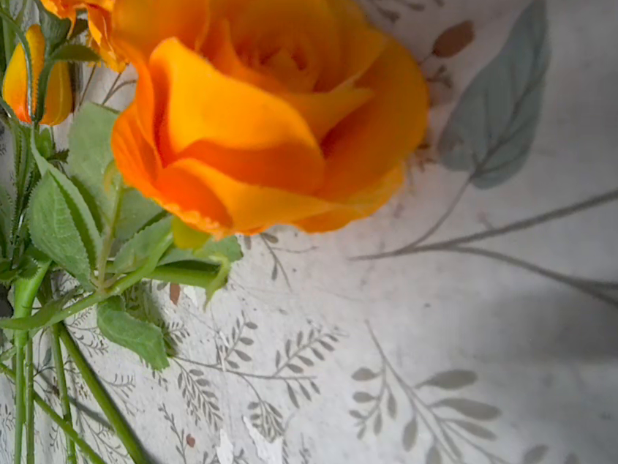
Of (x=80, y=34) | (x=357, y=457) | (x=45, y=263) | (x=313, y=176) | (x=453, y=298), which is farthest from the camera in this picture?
(x=45, y=263)

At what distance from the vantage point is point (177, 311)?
0.198 metres

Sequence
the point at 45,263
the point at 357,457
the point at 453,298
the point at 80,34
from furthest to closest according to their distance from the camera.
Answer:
the point at 45,263 > the point at 80,34 > the point at 357,457 > the point at 453,298

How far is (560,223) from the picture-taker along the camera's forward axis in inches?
4.36

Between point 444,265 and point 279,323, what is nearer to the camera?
point 444,265

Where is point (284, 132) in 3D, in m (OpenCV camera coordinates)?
(-0.006, -0.017, 0.093)

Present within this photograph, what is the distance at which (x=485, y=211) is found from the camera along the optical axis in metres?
0.119

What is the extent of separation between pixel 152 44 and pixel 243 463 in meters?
0.144

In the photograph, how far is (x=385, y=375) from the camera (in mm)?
139

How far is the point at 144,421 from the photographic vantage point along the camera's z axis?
22.9cm

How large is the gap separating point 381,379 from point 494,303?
0.036 metres

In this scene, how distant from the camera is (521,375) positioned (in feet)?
0.389

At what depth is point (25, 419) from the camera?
0.295 m

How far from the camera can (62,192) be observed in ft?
0.605

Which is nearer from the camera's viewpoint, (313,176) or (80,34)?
(313,176)

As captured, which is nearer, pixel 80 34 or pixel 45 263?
pixel 80 34

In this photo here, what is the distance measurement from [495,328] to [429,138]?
1.60 inches

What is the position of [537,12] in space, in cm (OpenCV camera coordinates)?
(3.9, -3.8, 10.8)

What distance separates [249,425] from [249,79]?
0.125 metres

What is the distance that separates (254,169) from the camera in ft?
0.308

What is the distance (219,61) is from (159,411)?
0.172m

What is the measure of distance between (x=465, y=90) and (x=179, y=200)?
64mm

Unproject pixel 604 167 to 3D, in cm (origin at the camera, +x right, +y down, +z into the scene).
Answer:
(4.9, -1.0, 10.6)
